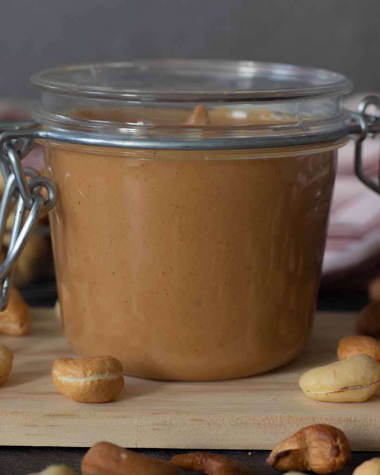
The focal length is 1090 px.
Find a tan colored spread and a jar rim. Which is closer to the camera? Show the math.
Tan colored spread: at (190, 257), depth: about 29.3 cm
Jar rim: at (192, 80), depth: about 37.8 cm
Compare the depths: 29.3 < 37.8
Answer: tan colored spread
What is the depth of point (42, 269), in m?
0.393
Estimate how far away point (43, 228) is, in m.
0.387
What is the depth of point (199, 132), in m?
0.287
